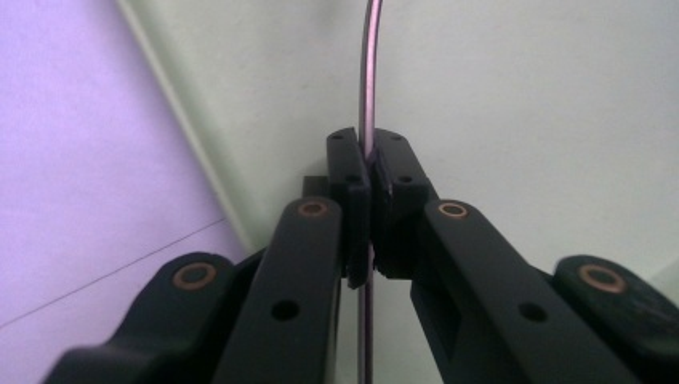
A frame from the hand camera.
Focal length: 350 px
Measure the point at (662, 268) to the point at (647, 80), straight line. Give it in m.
0.081 m.
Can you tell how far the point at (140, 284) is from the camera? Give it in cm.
10.5 cm.
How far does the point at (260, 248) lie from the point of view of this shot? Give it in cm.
10.7 cm.
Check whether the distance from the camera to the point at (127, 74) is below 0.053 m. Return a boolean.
False
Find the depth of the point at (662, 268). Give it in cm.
15.0 cm.
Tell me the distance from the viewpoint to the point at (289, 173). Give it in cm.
11.0 cm.
